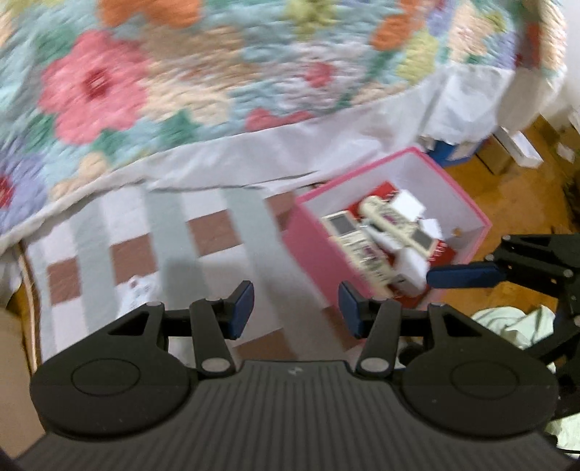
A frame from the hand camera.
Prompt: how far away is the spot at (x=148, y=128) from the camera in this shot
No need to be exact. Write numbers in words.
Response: Thirty-two centimetres

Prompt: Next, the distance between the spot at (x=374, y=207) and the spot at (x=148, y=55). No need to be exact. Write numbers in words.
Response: Forty centimetres

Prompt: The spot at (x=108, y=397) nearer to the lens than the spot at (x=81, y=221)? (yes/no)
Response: Yes

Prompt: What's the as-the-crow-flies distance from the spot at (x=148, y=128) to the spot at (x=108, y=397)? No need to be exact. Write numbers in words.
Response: Thirty-six centimetres

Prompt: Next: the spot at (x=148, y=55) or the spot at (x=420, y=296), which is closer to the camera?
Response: The spot at (x=148, y=55)

